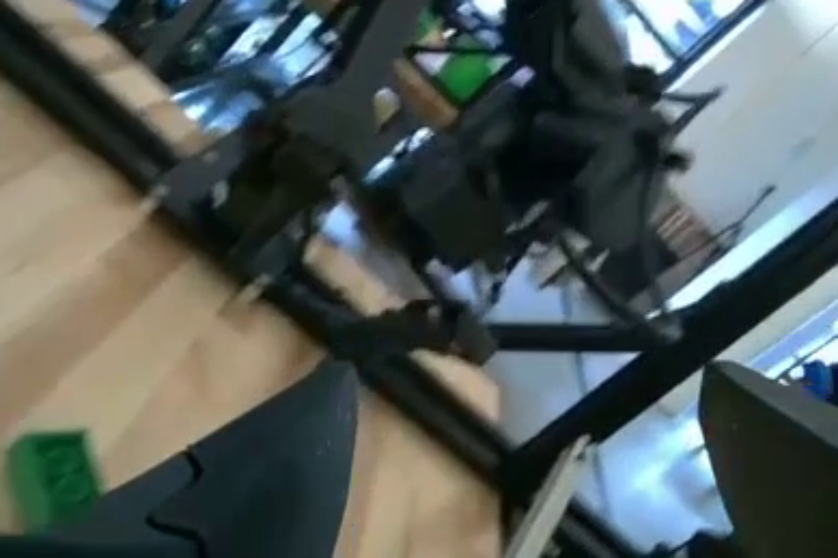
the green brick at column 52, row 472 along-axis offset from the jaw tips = 0.183 metres
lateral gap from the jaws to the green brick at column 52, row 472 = left 0.216 metres
